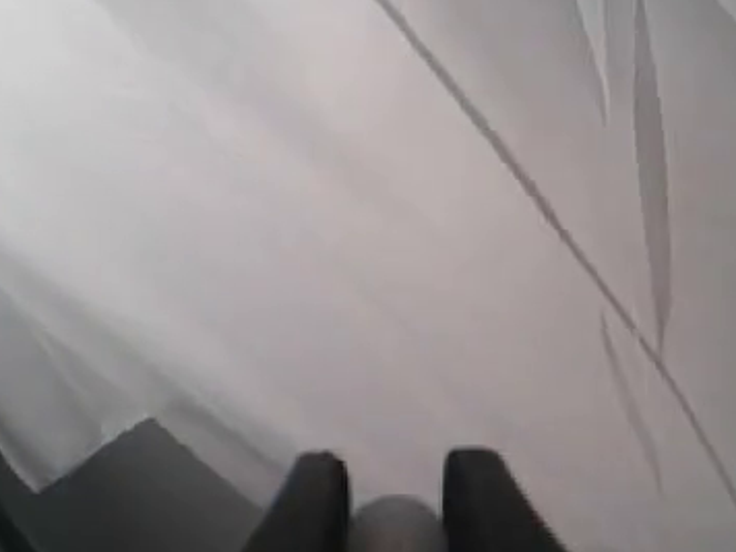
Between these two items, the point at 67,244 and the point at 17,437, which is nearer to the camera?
the point at 67,244

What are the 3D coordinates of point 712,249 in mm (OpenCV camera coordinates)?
(165, -13, 484)

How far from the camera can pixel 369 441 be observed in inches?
27.99

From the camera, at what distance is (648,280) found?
511 millimetres

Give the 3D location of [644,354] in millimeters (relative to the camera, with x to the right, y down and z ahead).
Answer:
(147, 42, 538)

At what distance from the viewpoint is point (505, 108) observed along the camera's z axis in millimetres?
499

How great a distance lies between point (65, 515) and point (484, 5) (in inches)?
32.16

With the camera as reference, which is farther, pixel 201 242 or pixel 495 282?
pixel 201 242

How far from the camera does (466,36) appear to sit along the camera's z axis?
0.49m

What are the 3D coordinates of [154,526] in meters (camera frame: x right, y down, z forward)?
(-0.222, 0.260, 1.077)

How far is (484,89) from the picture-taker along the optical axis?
0.50 m

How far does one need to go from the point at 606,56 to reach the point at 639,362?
0.568ft

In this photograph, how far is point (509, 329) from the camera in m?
0.58

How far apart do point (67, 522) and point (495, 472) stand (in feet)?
3.52

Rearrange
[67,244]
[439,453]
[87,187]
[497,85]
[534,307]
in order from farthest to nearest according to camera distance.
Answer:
[67,244] → [87,187] → [439,453] → [534,307] → [497,85]

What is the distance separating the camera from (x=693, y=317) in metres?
0.51

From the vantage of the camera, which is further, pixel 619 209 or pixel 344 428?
pixel 344 428

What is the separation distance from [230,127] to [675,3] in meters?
0.29

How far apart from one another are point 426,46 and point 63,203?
36.4 cm

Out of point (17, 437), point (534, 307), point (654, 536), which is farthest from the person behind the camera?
point (17, 437)

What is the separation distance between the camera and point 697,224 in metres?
0.48

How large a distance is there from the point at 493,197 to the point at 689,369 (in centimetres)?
13.6

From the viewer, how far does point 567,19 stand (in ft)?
1.50
